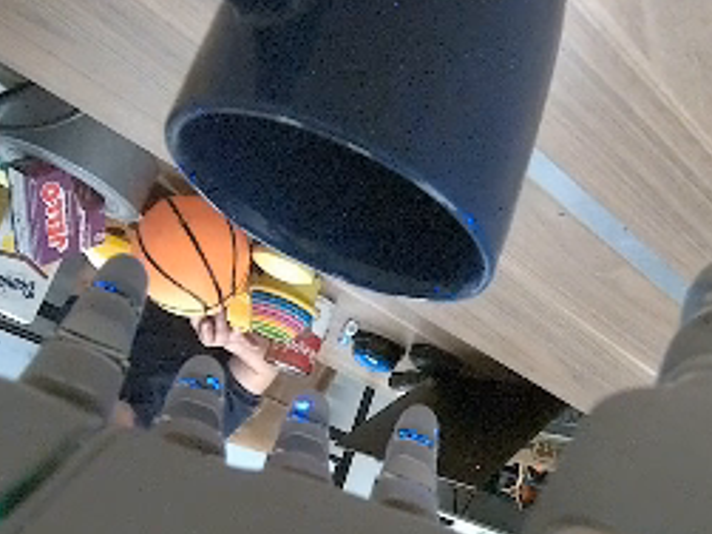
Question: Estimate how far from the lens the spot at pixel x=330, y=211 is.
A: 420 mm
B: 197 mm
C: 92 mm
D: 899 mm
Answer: B

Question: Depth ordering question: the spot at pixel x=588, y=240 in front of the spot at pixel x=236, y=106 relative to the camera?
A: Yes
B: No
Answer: B

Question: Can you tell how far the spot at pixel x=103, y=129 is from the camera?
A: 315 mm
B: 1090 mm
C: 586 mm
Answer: C

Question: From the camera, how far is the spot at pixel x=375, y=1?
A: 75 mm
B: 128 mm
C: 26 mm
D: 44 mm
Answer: B

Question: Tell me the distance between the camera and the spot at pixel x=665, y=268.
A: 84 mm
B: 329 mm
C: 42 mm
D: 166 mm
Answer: B

